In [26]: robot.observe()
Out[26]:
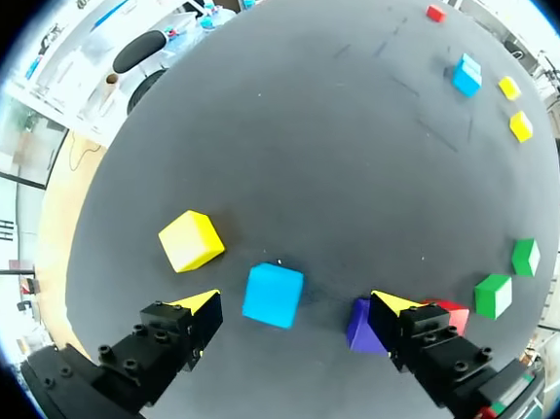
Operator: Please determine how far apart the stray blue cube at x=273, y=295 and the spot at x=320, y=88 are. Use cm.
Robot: Around 17cm
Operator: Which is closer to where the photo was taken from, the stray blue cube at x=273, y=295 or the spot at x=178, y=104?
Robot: The stray blue cube at x=273, y=295
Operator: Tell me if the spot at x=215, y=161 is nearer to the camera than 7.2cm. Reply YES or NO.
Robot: NO
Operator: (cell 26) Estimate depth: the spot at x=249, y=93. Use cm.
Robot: Around 16cm
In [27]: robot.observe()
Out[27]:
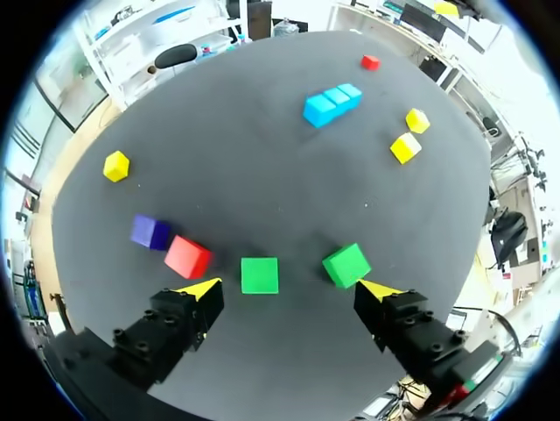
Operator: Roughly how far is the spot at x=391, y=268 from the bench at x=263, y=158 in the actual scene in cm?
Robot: Around 19cm
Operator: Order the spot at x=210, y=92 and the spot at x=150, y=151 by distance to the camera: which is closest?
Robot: The spot at x=150, y=151
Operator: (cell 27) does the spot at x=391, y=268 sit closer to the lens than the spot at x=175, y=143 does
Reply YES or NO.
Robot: YES
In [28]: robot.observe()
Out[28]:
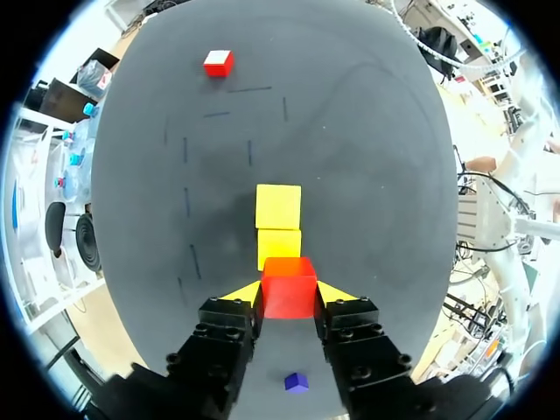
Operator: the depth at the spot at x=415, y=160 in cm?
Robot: Around 23cm
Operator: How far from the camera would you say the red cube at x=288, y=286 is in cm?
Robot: Around 10cm
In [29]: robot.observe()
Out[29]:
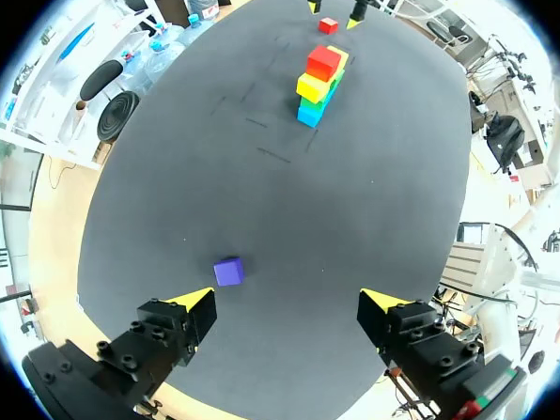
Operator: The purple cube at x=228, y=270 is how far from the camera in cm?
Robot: Around 23cm
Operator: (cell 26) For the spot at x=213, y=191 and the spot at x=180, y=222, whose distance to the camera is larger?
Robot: The spot at x=213, y=191
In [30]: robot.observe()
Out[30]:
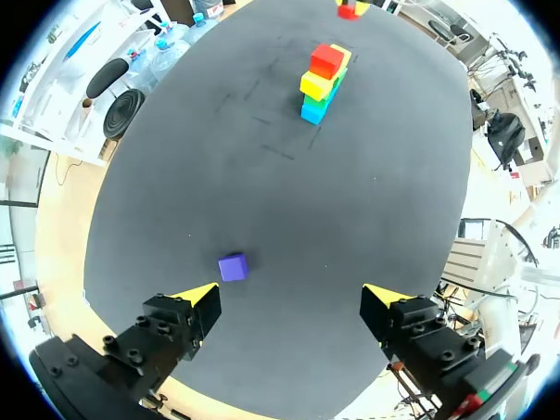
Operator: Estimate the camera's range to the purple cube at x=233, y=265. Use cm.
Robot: Around 24cm
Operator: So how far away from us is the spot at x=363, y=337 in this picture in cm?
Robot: Around 26cm
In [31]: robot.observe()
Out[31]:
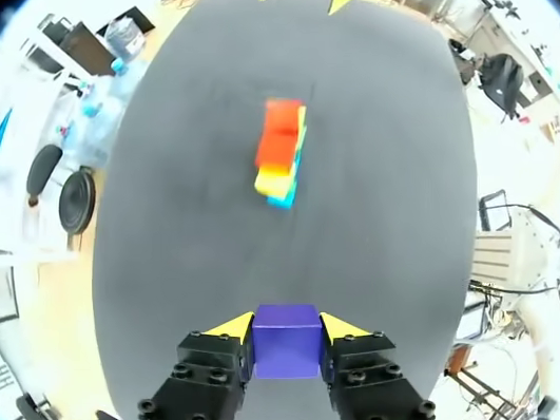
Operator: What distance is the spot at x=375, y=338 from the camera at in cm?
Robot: Around 7cm
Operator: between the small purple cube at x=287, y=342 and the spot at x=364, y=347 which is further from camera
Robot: The small purple cube at x=287, y=342
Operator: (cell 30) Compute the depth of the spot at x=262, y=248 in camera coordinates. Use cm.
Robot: Around 27cm
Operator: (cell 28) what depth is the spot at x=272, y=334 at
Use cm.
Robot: Around 23cm
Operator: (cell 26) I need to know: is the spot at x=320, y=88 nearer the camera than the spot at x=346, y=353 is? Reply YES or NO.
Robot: NO
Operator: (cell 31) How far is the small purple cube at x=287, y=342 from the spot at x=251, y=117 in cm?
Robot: Around 31cm
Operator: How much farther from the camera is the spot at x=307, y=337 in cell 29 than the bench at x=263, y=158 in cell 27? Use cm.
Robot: 5cm
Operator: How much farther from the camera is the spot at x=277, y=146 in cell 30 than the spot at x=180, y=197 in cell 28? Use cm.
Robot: 8cm
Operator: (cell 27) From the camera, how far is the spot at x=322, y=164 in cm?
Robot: Around 21cm
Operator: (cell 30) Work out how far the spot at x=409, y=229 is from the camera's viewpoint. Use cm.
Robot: Around 27cm
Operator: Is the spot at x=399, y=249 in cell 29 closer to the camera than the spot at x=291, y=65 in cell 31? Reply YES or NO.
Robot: YES
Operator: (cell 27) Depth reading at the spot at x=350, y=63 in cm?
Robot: Around 30cm
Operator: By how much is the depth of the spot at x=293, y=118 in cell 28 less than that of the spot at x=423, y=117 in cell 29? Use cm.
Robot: 8cm
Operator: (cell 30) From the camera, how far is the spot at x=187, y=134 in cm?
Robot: Around 28cm
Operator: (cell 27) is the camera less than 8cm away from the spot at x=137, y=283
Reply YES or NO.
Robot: NO
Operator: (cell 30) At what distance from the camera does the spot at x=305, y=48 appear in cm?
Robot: Around 29cm
